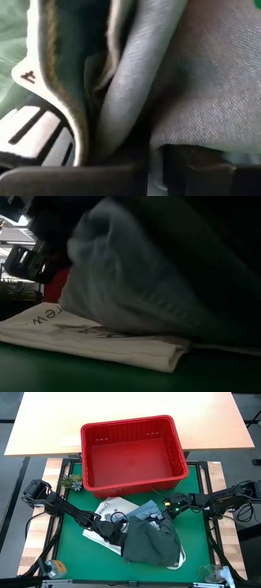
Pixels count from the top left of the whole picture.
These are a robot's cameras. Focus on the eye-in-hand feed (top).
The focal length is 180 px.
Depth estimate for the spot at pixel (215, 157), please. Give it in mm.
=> The camera is 61 millimetres from the spot at pixel (215, 157).
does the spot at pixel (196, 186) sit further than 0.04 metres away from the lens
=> yes
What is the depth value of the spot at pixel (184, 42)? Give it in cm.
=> It's about 8.7 centimetres away.
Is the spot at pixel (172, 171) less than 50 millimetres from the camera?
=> no
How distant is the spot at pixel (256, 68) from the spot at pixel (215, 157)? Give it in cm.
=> Roughly 4.7 centimetres.
